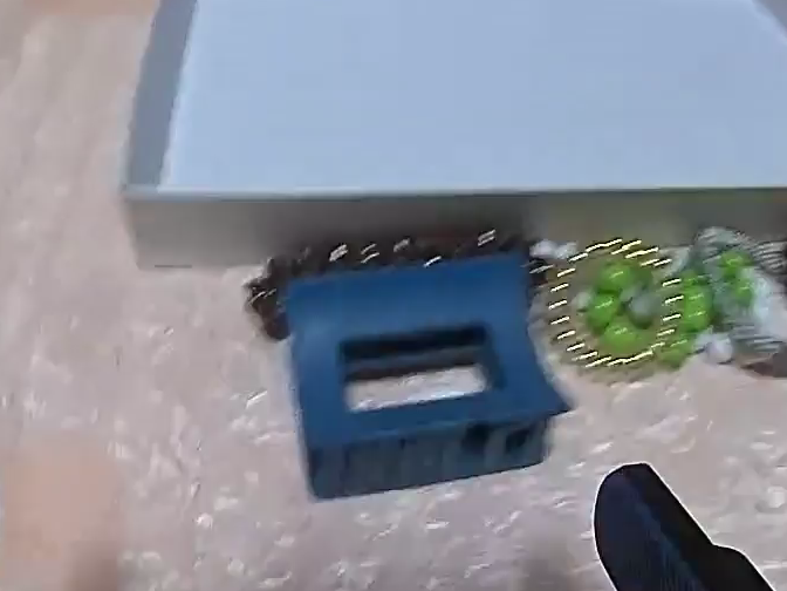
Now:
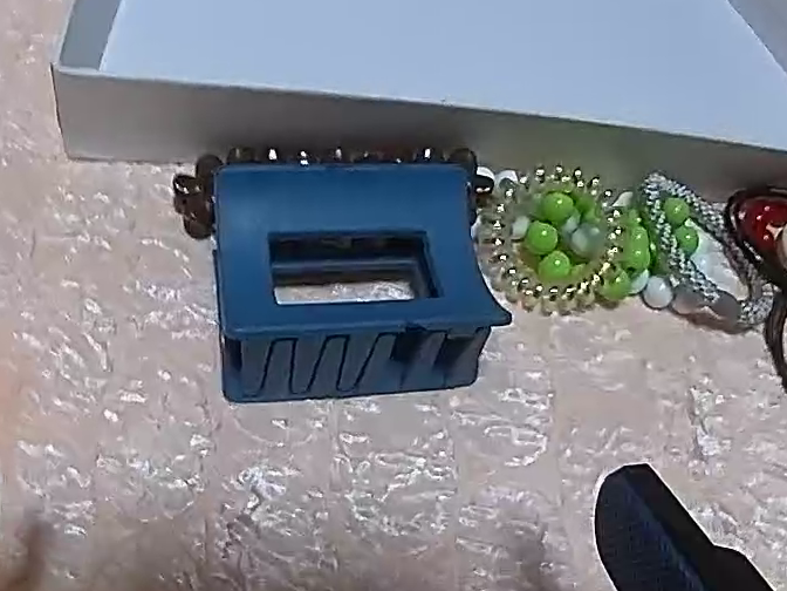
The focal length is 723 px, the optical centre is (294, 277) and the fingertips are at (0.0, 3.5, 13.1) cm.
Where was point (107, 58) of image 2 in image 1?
[169, 168]
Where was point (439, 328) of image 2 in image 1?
[505, 422]
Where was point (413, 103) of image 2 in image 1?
[470, 194]
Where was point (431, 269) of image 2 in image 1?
[495, 358]
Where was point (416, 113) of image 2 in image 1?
[473, 201]
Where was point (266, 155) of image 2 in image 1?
[333, 253]
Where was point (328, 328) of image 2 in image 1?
[402, 432]
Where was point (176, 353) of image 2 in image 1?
[261, 456]
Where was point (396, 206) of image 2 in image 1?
[458, 301]
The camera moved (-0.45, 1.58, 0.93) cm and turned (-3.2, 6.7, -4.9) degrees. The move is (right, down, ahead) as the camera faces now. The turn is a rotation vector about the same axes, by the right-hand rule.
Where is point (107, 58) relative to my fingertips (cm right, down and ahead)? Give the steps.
In image 1: (169, 168)
Lens distortion: too large to triangulate
Estimated depth ≈ 24.2 cm
Right of the camera ≈ -6.7 cm
Down from the camera ≈ -7.8 cm
Offset = (right, down, depth) - fingertips = (-6.7, -7.8, 24.2) - (0.0, 3.5, 13.1) = (-6.7, -11.3, 11.1) cm
Would closing now pinch that exact spot? no
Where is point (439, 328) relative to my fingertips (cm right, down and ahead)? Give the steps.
In image 1: (505, 422)
Lens distortion: too large to triangulate
Estimated depth ≈ 15.0 cm
Right of the camera = (x - centre x) * depth / focal length = (439 - 294) * 15.0 / 723 = 3.0 cm
Down from the camera = (y - centre y) * depth / focal length = (328 - 277) * 15.0 / 723 = 1.1 cm
Offset = (right, down, depth) - fingertips = (3.0, 1.1, 15.0) - (0.0, 3.5, 13.1) = (3.0, -2.4, 1.9) cm
Would closing now pinch that exact spot? no
